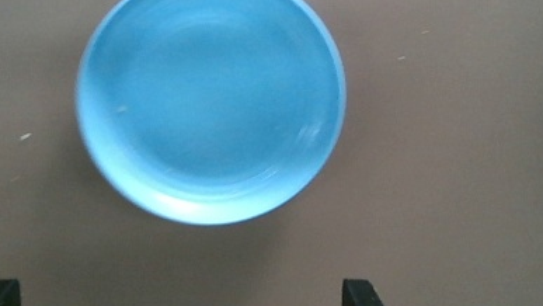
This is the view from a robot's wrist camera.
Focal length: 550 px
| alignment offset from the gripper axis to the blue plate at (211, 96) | right: 0.4 centimeters, up: 3.0 centimeters |
